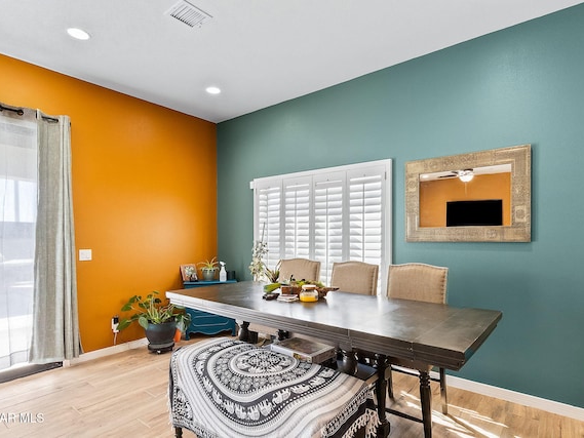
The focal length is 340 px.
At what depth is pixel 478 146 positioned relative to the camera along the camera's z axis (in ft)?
9.19

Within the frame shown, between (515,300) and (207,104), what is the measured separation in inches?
152

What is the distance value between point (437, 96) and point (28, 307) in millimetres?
4150

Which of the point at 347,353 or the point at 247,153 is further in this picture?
the point at 247,153

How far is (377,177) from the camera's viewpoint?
11.1ft

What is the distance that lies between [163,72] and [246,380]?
3.09m

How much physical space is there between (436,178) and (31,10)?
339 centimetres

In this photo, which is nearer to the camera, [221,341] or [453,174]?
[221,341]

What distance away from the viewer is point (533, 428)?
7.28 feet

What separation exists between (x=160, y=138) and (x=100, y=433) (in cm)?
321

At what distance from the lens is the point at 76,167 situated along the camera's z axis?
3602 millimetres

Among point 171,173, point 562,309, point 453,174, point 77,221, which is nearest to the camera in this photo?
point 562,309

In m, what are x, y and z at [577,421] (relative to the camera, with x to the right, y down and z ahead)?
(1.95, 1.38, 2.30)

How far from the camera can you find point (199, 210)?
4.81 m

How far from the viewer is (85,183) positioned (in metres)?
3.67

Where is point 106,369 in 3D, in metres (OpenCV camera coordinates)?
(-1.78, 1.44, 3.35)

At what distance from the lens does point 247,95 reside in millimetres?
4097

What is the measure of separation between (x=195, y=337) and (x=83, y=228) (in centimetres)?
183

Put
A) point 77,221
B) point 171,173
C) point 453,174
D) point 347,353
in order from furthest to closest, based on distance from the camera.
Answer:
point 171,173
point 77,221
point 453,174
point 347,353

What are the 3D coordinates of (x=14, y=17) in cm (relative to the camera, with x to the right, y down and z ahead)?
(-206, -150, 262)

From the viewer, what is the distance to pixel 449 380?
2.87 metres

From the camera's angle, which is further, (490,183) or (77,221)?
(77,221)

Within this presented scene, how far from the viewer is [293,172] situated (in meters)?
4.14
